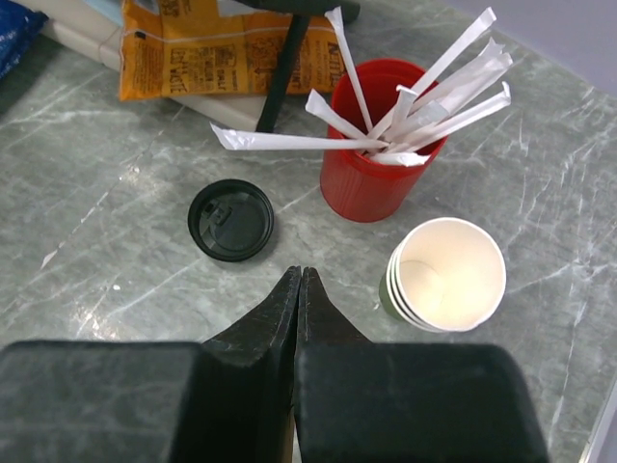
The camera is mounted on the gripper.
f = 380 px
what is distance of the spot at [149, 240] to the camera about 438 mm
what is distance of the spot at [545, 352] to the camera about 420 mm
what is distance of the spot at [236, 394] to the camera about 48 mm
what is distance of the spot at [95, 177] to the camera about 457 mm
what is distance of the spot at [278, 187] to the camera about 461 mm
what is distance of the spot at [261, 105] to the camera about 461 mm
